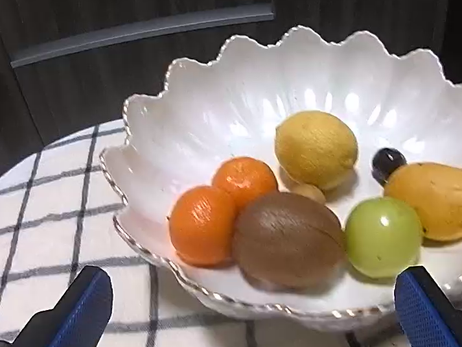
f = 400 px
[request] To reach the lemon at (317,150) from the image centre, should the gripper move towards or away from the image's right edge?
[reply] towards
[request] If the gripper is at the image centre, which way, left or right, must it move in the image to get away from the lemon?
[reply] left
